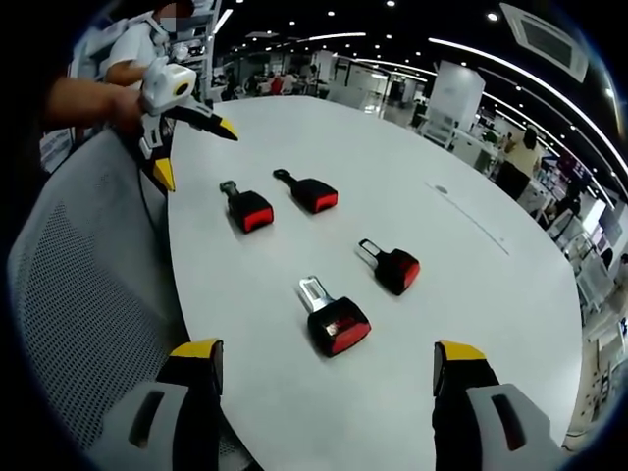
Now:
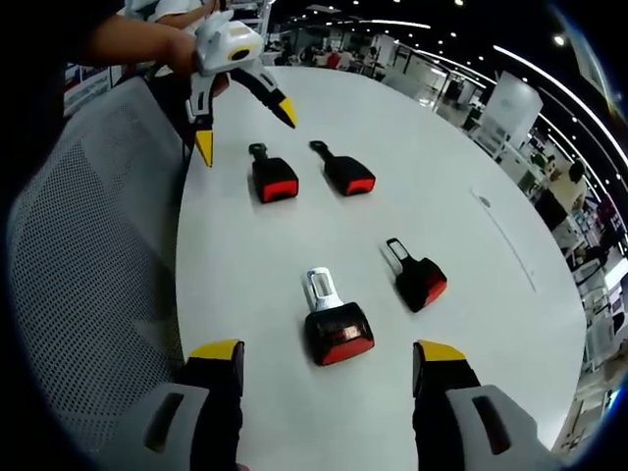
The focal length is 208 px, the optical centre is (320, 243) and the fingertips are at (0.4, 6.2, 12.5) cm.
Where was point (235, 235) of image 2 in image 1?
[227, 265]
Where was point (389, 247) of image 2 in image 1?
[362, 248]
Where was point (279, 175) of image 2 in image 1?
[254, 205]
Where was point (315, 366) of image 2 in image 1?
[325, 358]
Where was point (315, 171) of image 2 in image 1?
[284, 196]
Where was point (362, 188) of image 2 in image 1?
[328, 204]
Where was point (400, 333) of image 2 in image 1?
[389, 314]
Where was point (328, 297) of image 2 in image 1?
[321, 299]
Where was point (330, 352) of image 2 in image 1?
[335, 343]
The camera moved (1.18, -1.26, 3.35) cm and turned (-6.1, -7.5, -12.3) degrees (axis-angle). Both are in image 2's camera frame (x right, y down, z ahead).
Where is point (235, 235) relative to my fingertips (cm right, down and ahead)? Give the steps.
In image 1: (227, 265)
Lens distortion: too large to triangulate
Depth by eye ≈ 22.3 cm
Right of the camera ≈ -9.7 cm
Down from the camera ≈ -0.9 cm
From the fingertips = (right, down, depth) - fingertips = (-9.7, -0.9, 22.3) - (0.4, 6.2, 12.5) = (-10.1, -7.1, 9.8) cm
Is that point where the fingertips would close? no
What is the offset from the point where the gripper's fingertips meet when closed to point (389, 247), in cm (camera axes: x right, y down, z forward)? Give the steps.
In image 1: (362, 248)
Lens distortion: small
Corrected for the turn = (362, 248) rotated by (6.1, 7.5, 12.3) degrees = (391, 238)
Disparity in y = 238 - 247 = -9 px, too small to triangulate
Depth by eye ≈ 23.8 cm
Right of the camera ≈ 8.1 cm
Down from the camera ≈ 0.5 cm
From the fingertips = (right, down, depth) - fingertips = (8.1, 0.5, 23.8) - (0.4, 6.2, 12.5) = (7.7, -5.7, 11.3) cm
Is that point where the fingertips would close? no
